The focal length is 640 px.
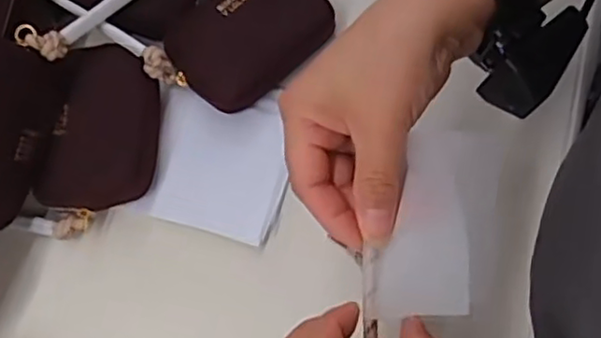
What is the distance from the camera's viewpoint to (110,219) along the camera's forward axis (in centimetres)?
44.0

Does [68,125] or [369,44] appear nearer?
[369,44]

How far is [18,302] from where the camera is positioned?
43.5 centimetres

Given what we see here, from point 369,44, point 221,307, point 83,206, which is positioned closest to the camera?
point 369,44

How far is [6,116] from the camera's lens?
1.325ft

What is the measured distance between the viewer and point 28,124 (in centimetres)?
41.9

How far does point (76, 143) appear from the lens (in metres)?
0.43

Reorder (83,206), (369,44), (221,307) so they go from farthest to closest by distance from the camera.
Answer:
(221,307), (83,206), (369,44)

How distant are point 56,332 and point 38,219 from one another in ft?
0.25

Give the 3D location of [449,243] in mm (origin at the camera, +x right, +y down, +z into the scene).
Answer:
(68, 33, 299)

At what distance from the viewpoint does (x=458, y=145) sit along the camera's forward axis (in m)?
0.47

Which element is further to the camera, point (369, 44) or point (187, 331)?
point (187, 331)

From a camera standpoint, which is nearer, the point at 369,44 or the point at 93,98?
the point at 369,44

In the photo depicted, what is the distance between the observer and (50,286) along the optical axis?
0.44m

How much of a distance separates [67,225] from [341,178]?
20.4 centimetres

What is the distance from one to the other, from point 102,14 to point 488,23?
265mm

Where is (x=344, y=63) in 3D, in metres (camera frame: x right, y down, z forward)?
(0.021, -0.051, 0.303)

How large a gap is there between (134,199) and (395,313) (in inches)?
8.38

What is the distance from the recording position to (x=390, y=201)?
306 mm

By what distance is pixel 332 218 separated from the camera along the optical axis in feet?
1.04

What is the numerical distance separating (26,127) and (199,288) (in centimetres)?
16.1

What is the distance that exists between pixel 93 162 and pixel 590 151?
0.31m

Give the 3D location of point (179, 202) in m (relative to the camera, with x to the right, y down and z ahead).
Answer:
(-0.083, 0.021, 0.445)
